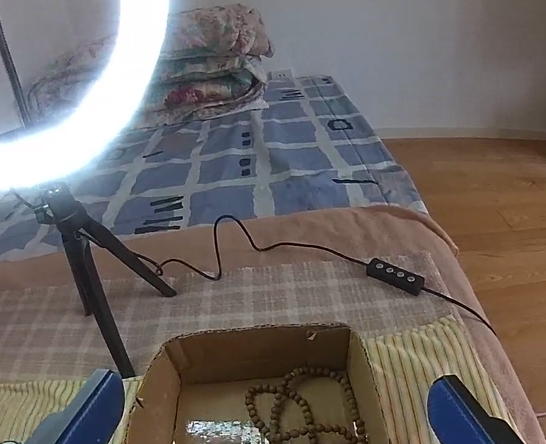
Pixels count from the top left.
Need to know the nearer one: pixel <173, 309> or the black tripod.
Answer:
the black tripod
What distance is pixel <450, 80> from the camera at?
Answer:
58.7 in
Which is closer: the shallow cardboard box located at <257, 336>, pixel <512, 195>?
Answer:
the shallow cardboard box located at <257, 336>
